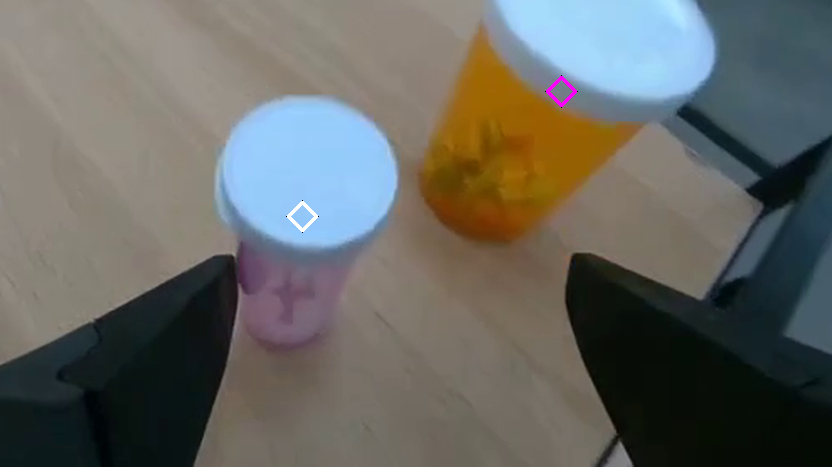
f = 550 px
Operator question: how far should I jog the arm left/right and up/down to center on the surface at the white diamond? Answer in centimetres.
1.8 cm left, 2.4 cm up
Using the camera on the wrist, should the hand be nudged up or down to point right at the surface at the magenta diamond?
up
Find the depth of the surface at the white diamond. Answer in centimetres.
7.7 cm
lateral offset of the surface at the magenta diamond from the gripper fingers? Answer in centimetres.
2.6 cm right
